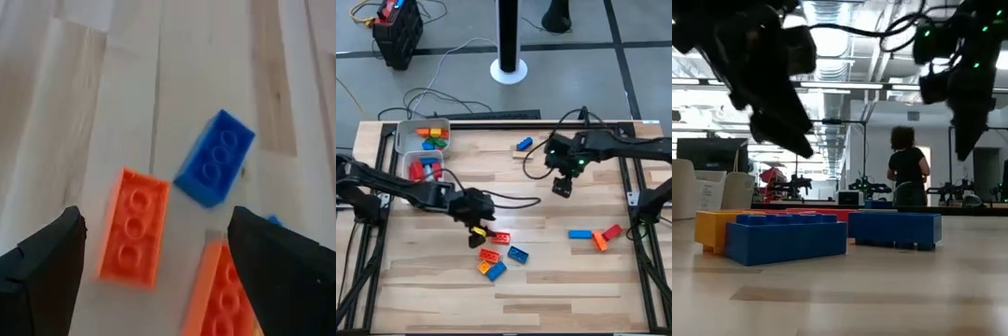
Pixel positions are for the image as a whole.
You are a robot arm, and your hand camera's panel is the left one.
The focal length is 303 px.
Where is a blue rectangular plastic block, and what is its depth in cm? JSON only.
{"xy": [216, 156], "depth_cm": 21.2}
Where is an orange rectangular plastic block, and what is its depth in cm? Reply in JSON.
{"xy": [132, 225], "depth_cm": 17.5}
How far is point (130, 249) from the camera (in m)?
0.169
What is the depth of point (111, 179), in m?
0.202
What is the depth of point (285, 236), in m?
0.079
